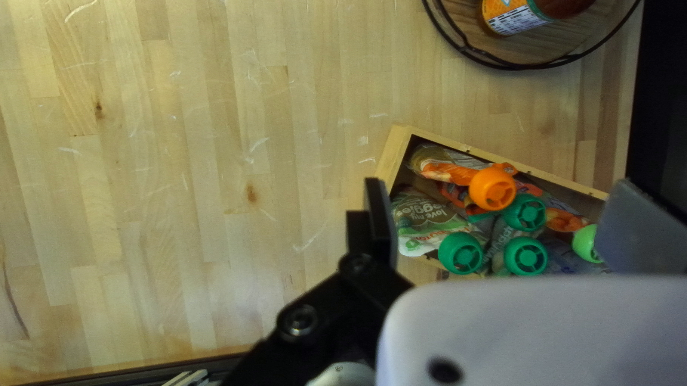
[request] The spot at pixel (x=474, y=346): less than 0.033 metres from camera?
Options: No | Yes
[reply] No
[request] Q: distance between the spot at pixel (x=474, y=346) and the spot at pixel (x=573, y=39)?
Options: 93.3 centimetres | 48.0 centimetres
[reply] 48.0 centimetres
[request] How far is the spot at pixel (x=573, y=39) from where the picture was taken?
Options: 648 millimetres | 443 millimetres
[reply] 443 millimetres
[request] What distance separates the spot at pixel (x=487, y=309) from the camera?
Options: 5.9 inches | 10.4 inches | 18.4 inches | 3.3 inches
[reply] 3.3 inches
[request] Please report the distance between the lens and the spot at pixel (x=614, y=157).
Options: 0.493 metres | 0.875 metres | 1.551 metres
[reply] 0.493 metres
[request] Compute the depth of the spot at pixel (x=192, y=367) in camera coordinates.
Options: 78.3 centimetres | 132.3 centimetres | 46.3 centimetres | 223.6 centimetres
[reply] 46.3 centimetres
